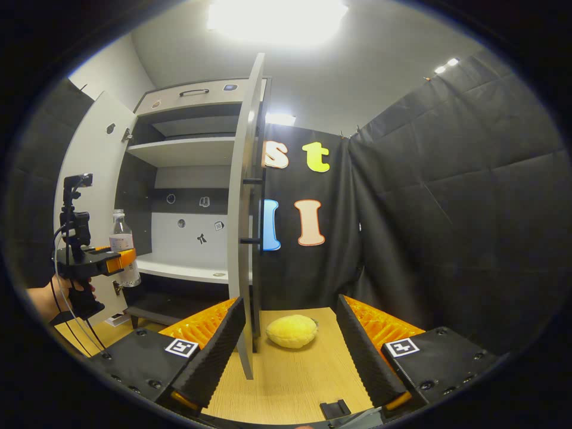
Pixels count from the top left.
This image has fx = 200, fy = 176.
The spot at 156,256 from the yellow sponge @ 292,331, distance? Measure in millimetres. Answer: Around 667 mm.
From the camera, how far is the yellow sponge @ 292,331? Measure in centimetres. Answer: Around 55.6 cm.
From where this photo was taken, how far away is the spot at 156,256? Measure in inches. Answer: Around 26.9 in.
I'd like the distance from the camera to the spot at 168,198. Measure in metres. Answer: Around 0.771 m.
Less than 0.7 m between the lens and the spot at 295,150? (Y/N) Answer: N.
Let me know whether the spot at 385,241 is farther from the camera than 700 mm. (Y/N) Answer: Y.
